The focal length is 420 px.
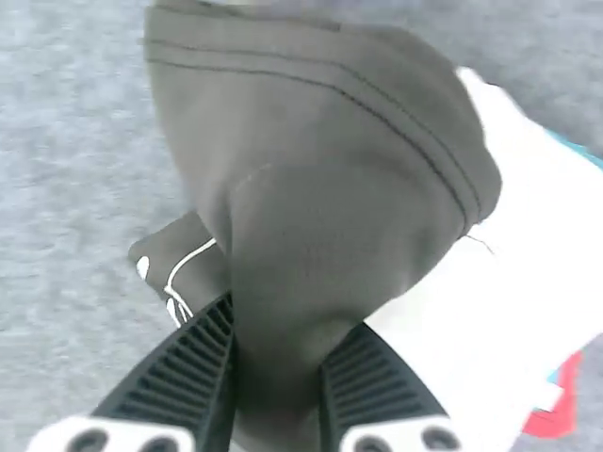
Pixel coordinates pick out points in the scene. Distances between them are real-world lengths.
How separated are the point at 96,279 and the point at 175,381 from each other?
0.691 feet

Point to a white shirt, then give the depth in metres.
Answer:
(509, 283), 0.198 metres

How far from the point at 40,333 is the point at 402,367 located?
0.861 feet

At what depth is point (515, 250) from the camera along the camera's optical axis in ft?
0.649

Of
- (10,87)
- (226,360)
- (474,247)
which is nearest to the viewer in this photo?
(226,360)

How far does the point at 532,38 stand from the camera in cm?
27.3

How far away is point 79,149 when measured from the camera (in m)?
0.268

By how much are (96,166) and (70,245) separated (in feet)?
0.173

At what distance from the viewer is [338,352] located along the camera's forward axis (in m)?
0.105

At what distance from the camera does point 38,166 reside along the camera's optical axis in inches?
10.56

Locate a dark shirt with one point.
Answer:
[320,207]

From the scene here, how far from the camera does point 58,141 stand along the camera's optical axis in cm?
26.8

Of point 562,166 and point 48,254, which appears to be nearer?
point 562,166

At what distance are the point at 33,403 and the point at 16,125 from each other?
0.581 feet

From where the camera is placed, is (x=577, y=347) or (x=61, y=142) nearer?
(x=577, y=347)

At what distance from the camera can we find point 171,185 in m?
0.270

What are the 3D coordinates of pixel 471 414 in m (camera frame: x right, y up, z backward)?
(0.077, -0.090, -0.203)

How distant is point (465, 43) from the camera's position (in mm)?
272

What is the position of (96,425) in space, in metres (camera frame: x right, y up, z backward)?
(-0.036, -0.034, -0.072)
